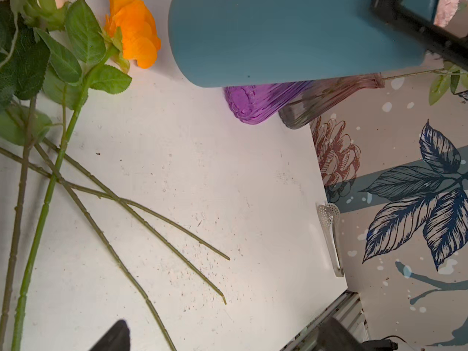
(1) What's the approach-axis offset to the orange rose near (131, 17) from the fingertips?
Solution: 27 cm
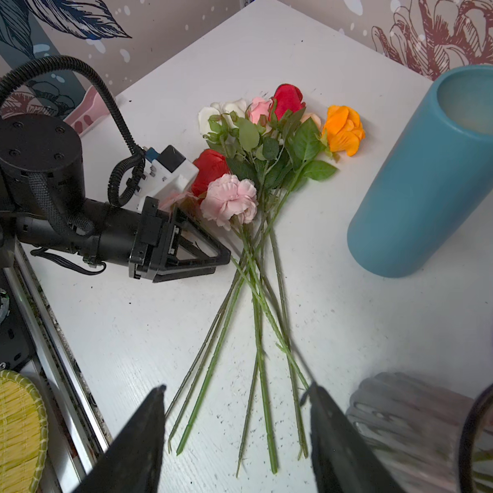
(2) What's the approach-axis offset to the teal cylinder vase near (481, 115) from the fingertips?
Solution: 17 cm
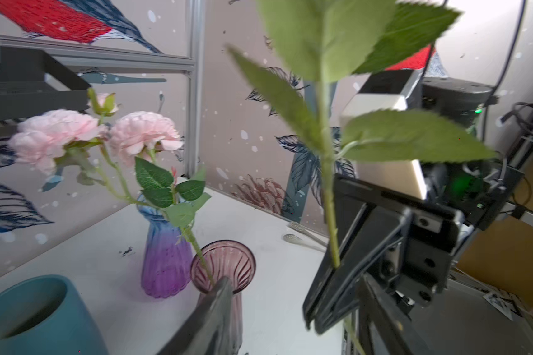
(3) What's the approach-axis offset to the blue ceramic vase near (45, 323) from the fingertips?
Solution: 7 cm
